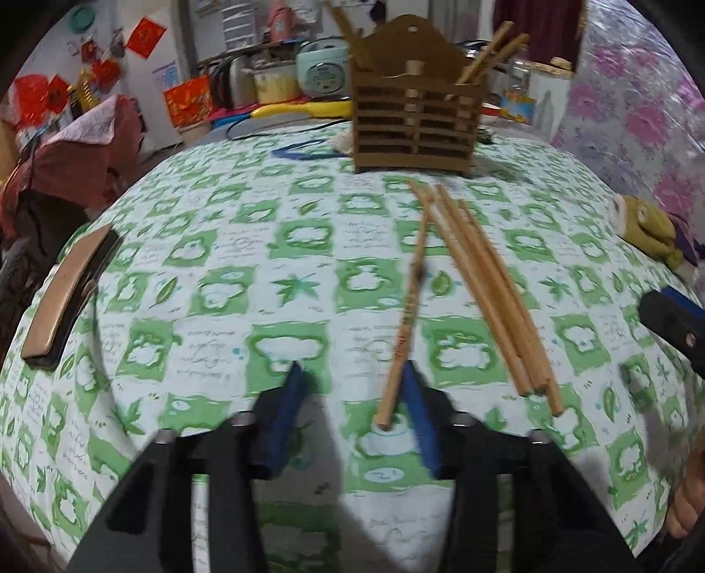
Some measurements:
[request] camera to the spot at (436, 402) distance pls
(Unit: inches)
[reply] 3.4 in
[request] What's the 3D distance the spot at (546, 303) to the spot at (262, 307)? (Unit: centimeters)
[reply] 18.6 cm
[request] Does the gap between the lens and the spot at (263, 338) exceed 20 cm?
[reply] no
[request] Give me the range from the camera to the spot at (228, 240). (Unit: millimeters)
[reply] 195 mm
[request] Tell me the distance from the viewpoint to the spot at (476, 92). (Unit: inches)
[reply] 7.8 in
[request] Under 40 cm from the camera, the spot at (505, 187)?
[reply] yes
